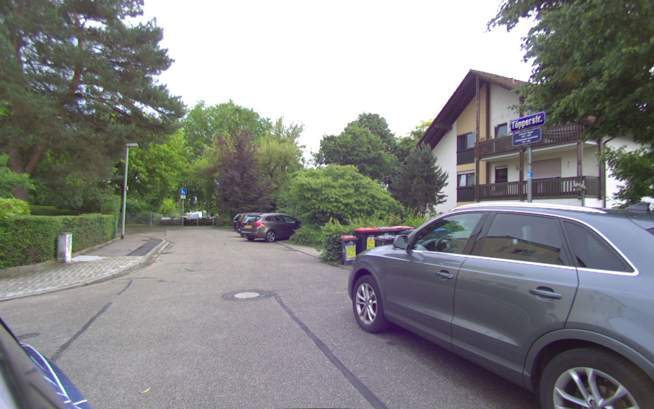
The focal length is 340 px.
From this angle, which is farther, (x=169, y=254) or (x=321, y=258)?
(x=169, y=254)

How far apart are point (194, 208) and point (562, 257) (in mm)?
58706

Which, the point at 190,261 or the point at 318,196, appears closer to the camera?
the point at 190,261

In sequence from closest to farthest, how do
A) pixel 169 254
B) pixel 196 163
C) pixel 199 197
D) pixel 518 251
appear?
pixel 518 251 → pixel 169 254 → pixel 196 163 → pixel 199 197

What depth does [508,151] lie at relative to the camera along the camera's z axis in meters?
20.7

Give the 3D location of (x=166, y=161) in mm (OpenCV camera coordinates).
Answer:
(-12576, -3315, 27444)

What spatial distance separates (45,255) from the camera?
8.47m

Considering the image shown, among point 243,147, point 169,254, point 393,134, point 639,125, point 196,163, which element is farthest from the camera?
point 393,134

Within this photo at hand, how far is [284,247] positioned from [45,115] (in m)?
10.7

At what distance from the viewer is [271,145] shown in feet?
114

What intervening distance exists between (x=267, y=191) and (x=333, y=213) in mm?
14882

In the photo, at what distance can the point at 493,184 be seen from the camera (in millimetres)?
21540

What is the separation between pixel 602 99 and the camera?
14.9ft

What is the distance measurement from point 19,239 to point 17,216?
876mm

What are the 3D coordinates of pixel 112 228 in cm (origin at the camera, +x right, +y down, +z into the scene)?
(-916, 105, 1484)

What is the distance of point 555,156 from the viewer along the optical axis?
19.5m

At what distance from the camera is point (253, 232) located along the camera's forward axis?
1751 centimetres

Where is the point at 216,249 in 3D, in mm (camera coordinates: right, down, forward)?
(-4520, 1906, 14557)

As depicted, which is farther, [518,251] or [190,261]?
[190,261]

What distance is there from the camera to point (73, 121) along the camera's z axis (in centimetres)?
1722

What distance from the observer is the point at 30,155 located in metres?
18.3

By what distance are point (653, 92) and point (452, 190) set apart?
2337 cm

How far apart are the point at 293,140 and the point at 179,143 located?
14.0 meters
